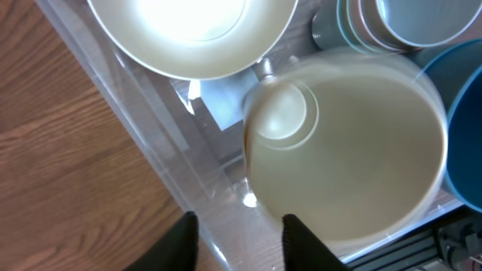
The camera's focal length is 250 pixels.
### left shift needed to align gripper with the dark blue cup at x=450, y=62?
no

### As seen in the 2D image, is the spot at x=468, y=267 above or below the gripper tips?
below

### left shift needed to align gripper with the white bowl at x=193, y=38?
yes

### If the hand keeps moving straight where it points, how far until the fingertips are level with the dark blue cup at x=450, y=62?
2.4 inches

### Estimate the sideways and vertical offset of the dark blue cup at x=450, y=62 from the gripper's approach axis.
right 4.3 inches; up 2.0 inches

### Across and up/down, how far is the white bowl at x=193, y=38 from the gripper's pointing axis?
left 2.0 inches; up 2.0 inches

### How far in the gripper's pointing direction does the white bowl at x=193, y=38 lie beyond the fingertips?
7.9 inches

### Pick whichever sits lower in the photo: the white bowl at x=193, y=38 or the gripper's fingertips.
the gripper's fingertips

